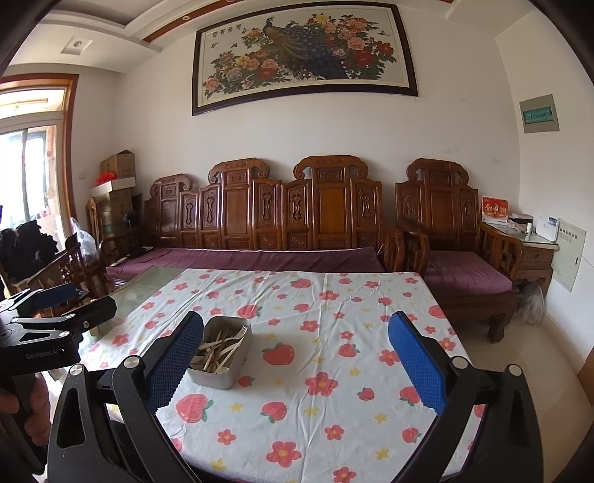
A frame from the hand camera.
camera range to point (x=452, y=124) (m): 1.23
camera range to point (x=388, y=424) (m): 0.31
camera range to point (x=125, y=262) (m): 1.49
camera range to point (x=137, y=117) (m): 1.68
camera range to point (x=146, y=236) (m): 1.90
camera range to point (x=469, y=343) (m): 0.91
